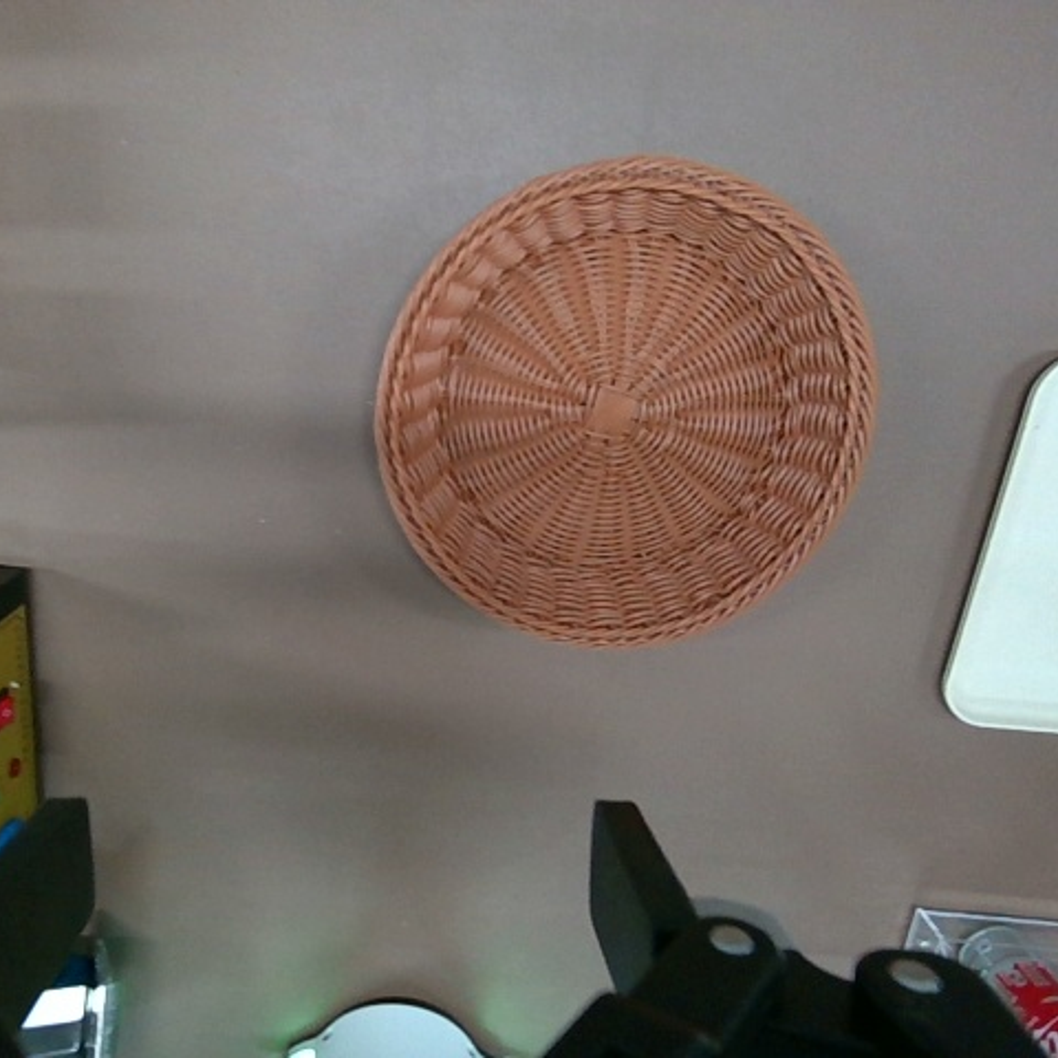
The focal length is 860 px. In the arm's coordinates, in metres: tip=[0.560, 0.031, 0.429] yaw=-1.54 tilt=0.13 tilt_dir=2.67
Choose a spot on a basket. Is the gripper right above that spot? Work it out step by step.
Basket: at (624, 397)
Going straight down, the gripper lands at: (427, 450)
Gap right in the image: about 0.127 m
Gap up in the image: about 0.031 m
Image right, in the arm's axes = (cos(yaw), sin(yaw)) = (cos(-1.54), sin(-1.54)) = (0.031, -1.000)
Image up, in the arm's axes = (-sin(yaw), cos(yaw)) = (1.000, 0.031)
Move = gap right * image right + gap up * image up = 0.127 * (0.031, -1.000) + 0.031 * (1.000, 0.031) = (0.035, -0.126) m
Goal = tip + move = (0.560, 0.031) + (0.035, -0.126) = (0.595, -0.095) m
Distance to move = sqrt(0.035^2 + (-0.126)^2) = 0.131 m
Lined up (within 0.02 m)? 0.131 >= 0.02, so no
